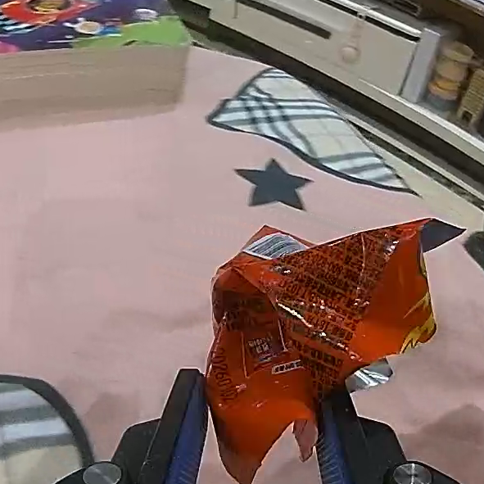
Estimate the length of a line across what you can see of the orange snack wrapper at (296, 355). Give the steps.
Actual size ≈ 4.1 cm
Edges: (209, 359), (406, 350)
Size in the image = sqrt((406 - 209)^2 + (359 - 350)^2) = 197 px
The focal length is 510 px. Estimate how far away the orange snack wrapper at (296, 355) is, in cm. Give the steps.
Depth = focal length * actual size / size in the image = 510 * 4.1 / 197 = 10.6 cm
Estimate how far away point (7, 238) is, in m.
0.216
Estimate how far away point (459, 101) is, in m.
1.260
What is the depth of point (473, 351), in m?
0.222
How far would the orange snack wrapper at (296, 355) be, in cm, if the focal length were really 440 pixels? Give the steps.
Depth = focal length * actual size / size in the image = 440 * 4.1 / 197 = 9.2 cm
